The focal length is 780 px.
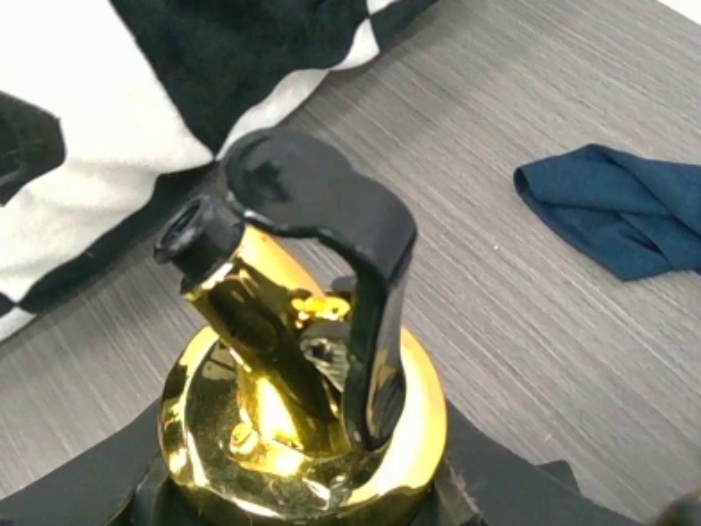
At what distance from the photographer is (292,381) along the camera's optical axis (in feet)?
0.27

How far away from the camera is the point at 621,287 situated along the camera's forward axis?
0.45 metres

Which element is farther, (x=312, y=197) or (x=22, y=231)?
(x=22, y=231)

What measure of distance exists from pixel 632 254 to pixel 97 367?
0.32 m

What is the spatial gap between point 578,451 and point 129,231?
287 mm

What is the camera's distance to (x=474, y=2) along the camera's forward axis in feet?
1.93

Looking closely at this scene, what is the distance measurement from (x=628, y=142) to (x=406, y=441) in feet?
1.49

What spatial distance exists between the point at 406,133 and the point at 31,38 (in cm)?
25.5

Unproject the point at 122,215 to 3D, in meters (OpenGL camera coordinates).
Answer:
(-0.134, 0.028, -0.449)

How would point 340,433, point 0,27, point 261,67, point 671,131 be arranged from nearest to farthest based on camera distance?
1. point 340,433
2. point 0,27
3. point 261,67
4. point 671,131

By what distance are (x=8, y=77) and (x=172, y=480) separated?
318 mm

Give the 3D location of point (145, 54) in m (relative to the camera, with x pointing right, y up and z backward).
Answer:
(-0.104, 0.106, -0.391)

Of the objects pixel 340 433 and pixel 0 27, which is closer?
pixel 340 433

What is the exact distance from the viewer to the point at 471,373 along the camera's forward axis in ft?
1.42

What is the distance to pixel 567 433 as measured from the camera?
40.7cm

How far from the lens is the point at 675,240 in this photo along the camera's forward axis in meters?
0.44

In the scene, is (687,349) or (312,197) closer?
(312,197)

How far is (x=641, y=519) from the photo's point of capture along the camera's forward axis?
1.249ft

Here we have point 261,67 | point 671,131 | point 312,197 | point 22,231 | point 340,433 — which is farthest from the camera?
point 671,131

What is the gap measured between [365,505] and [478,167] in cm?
43.7

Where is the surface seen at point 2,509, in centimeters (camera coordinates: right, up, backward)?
(-3.7, -2.6, -8.1)

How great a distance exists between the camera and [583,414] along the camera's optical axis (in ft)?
1.35

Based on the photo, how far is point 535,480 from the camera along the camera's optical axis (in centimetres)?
9.0
